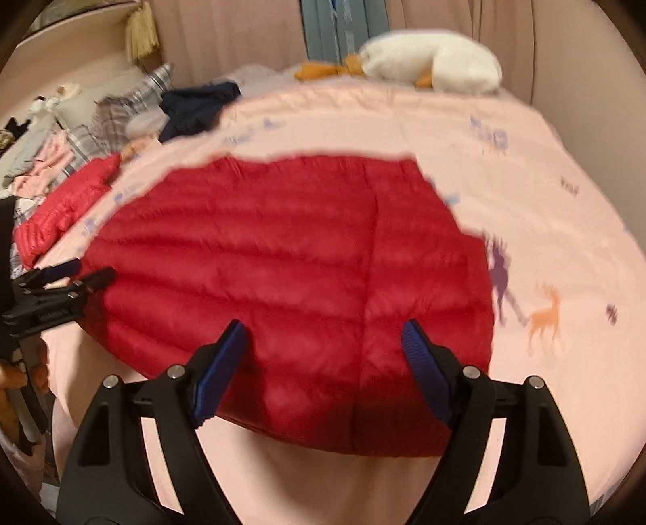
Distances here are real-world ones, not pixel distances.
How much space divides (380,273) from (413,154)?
32.4cm

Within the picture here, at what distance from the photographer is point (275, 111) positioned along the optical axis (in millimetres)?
640

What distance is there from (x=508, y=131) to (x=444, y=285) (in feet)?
2.111

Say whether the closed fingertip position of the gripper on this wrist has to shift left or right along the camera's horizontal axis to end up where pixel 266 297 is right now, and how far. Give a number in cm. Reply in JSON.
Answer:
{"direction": "left", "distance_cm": 3.3}

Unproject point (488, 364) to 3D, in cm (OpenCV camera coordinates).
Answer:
(9.4, 6.2, 10.9)

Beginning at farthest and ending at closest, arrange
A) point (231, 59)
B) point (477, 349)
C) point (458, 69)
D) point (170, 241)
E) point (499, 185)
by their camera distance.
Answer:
point (231, 59), point (458, 69), point (499, 185), point (170, 241), point (477, 349)

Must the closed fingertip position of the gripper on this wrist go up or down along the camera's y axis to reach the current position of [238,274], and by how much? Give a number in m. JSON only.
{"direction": "up", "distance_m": 0.026}

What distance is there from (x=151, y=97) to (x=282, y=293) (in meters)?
1.458

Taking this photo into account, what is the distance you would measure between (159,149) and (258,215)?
77.9cm

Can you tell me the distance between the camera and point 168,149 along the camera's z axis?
2.075 ft

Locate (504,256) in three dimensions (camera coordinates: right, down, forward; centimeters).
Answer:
(18.9, 0.0, 21.0)

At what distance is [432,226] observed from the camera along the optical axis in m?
0.164

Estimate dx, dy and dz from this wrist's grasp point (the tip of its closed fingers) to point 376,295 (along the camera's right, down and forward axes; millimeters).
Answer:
(28, -15, 4)

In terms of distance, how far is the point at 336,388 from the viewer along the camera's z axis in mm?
110

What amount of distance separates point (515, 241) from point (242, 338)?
288mm

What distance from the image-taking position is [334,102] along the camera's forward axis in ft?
1.954

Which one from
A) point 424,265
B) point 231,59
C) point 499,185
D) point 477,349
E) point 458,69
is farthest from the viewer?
point 231,59

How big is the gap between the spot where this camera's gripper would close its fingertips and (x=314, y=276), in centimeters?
2.8

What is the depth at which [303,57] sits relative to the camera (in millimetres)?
1062

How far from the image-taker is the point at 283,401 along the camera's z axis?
10.8 cm

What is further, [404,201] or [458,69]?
[458,69]

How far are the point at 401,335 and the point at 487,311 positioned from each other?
6.2cm

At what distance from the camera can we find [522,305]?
16.9 cm

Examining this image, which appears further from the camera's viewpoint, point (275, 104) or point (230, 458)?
point (275, 104)

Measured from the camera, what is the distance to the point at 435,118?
0.507 metres

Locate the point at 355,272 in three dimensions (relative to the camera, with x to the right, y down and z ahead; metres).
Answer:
(0.018, 0.009, 0.141)
